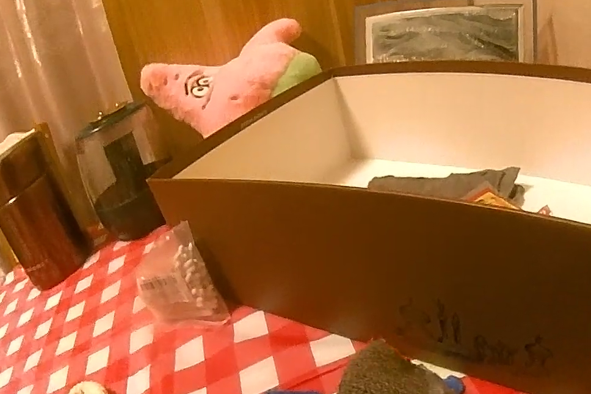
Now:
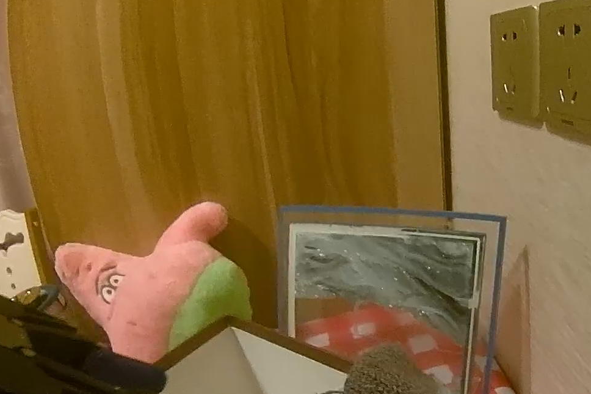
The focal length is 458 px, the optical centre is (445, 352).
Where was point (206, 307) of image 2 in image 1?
[300, 78]
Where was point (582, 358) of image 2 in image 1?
out of view
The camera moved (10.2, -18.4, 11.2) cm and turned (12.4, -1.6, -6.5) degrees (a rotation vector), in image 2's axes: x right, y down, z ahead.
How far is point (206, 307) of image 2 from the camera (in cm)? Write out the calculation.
Match in image 1: (300, 78)
Lens distortion: too large to triangulate
Estimated depth ~ 38.9 cm
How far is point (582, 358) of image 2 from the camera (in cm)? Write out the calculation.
Match in image 1: out of view, so can't triangulate
Estimated depth ~ 31.0 cm
